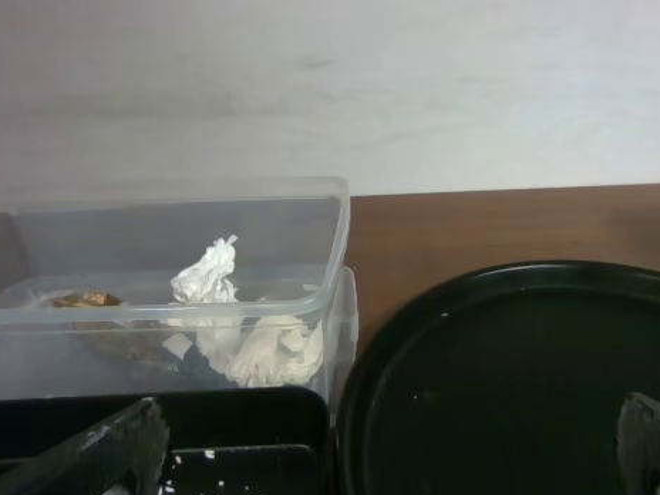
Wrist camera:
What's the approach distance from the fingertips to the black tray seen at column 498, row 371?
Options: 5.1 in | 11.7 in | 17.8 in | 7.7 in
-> 7.7 in
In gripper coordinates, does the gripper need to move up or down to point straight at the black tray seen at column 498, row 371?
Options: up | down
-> down
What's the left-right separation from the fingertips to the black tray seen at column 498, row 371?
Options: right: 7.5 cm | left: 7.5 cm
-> right: 7.5 cm
